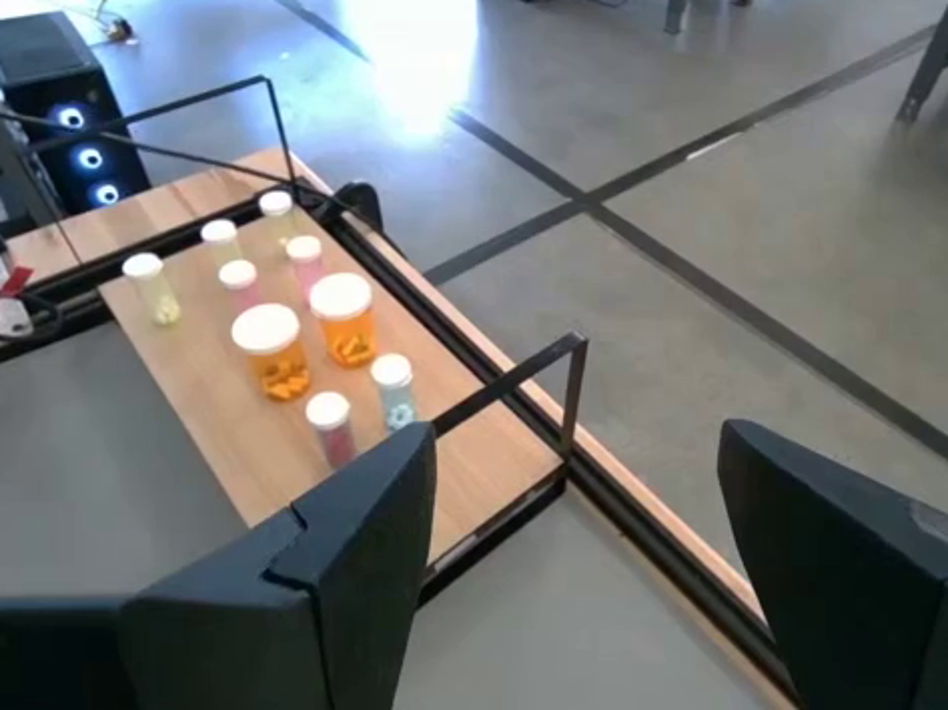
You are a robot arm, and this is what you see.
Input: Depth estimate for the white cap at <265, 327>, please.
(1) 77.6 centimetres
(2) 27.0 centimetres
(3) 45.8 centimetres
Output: 3
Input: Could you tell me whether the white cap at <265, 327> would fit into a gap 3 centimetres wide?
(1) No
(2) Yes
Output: 1
